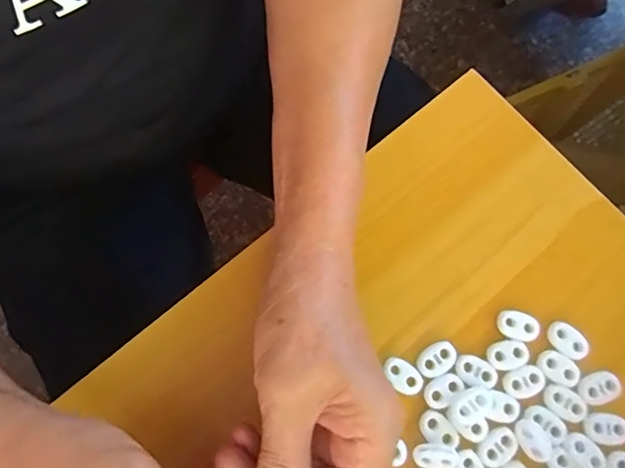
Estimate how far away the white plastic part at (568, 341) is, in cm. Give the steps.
Edge pixels: (548, 326), (587, 355)
Real size ≈ 2.6 cm
Size in the image = √((587 - 548)² + (355 - 326)²) = 49 px
Focal length ≈ 510 px
Distance = focal length · real size / size in the image = 510 · 2.6 / 49 = 27.1 cm
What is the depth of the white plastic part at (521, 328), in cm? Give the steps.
Edge pixels: (496, 325), (540, 325)
Real size ≈ 2.5 cm
Size in the image = 540 - 496 = 44 px
Distance = focal length · real size / size in the image = 510 · 2.5 / 44 = 29.0 cm
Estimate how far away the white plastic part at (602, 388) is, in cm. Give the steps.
Edge pixels: (577, 388), (622, 388)
Real size ≈ 2.4 cm
Size in the image = 622 - 577 = 45 px
Distance = focal length · real size / size in the image = 510 · 2.4 / 45 = 27.2 cm
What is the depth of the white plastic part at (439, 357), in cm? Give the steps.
Edge pixels: (419, 372), (454, 347)
Real size ≈ 2.4 cm
Size in the image = √((454 - 419)² + (372 - 347)²) = 43 px
Distance = focal length · real size / size in the image = 510 · 2.4 / 43 = 28.5 cm
